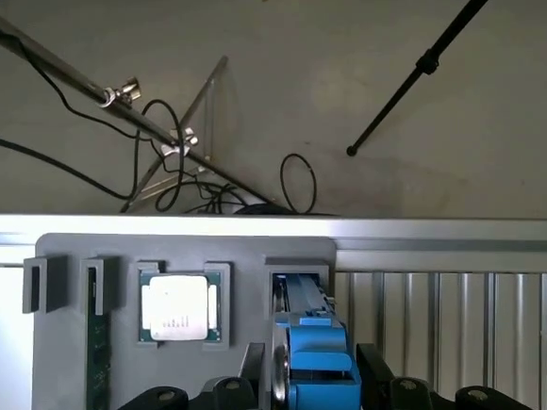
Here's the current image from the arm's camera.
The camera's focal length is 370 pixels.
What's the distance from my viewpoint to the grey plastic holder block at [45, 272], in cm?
I'd estimate 23.3 centimetres.
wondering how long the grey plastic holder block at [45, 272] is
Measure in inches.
It measures roughly 1.4 inches.
